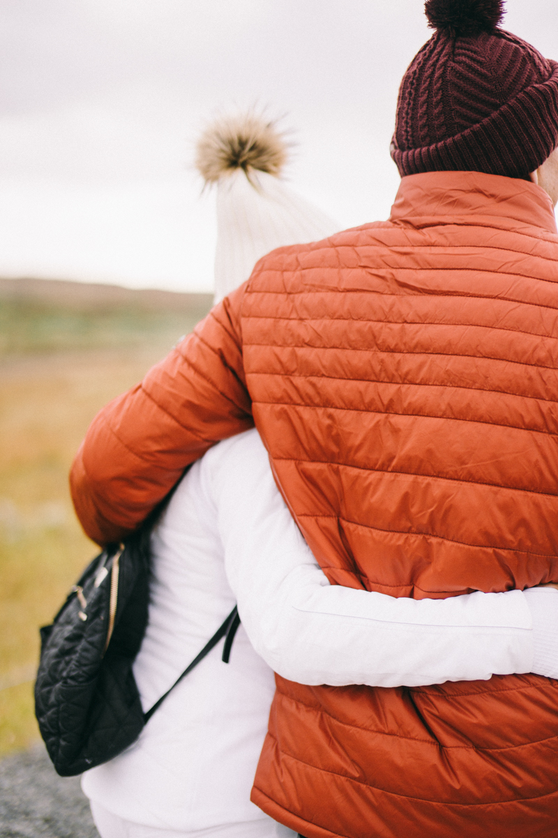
Q1. So how far away from us is the black quilted backpack in this picture (cm)?
A1. 67.4 centimeters

Q2. what is distance between the black quilted backpack located at x=100, y=659 and the fur pom pom located at x=240, y=147
Use cm.
A2. 65.3 centimeters

Q3. How far is the fur pom pom located at x=240, y=147 from me, looking through this camera (cm)?
A3. 86.1 centimeters

